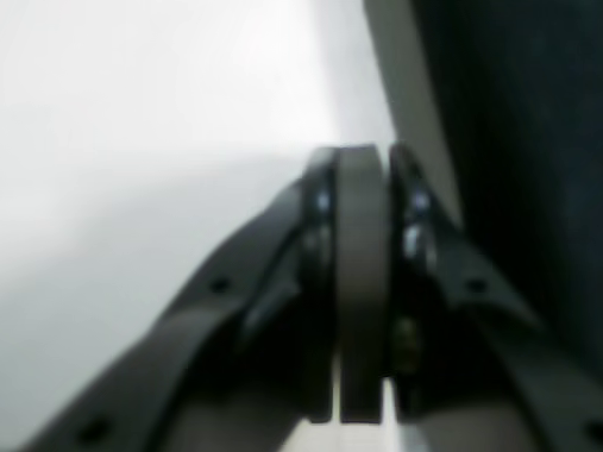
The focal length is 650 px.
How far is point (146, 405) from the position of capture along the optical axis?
0.067m

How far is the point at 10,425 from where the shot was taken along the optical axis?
0.118m

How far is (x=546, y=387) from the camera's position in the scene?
67 mm

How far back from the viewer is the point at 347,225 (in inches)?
3.88
